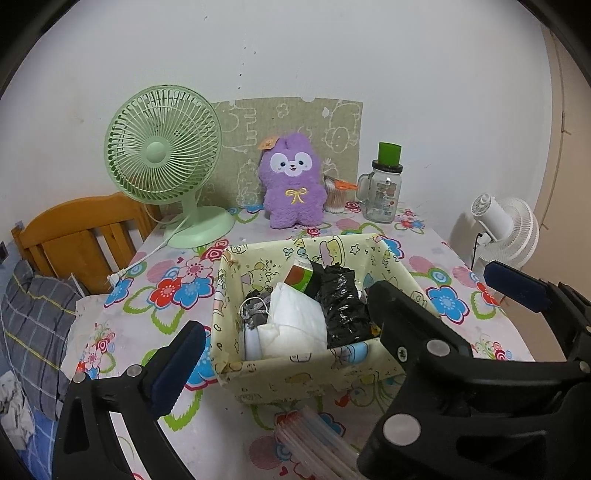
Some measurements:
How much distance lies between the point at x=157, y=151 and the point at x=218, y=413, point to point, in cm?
The distance is about 36.5cm.
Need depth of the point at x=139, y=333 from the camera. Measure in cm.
It's 25.8cm away.
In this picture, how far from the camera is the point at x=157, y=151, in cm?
Its depth is about 27.4cm.
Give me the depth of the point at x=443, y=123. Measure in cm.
It's 49.4cm away.
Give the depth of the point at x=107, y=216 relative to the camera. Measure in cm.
That's 49.3cm.
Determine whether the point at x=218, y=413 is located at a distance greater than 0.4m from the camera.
no
